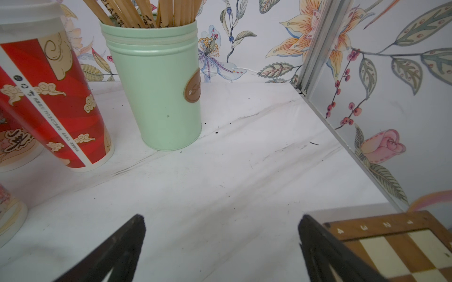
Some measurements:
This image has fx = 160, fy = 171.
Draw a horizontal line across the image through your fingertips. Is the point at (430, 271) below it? Yes.
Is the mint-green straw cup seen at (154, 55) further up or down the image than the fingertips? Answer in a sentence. The mint-green straw cup seen at (154, 55) is further up in the image.
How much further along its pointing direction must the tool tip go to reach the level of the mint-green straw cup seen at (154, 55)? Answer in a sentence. Looking down the gripper's axis, the fingertips are behind the mint-green straw cup by 115 millimeters.
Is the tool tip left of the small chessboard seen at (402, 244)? Yes
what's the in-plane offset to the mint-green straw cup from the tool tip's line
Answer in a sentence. The gripper is lined up with the mint-green straw cup once it moves 69 millimeters left and 84 millimeters up.
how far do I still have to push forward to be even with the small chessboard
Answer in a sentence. The approach depth from the fingertips to the small chessboard is about 28 millimeters.
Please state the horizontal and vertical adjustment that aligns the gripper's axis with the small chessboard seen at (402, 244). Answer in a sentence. The in-plane displacement from the gripper axis to the small chessboard seen at (402, 244) amounts to 168 millimeters right and 63 millimeters down.
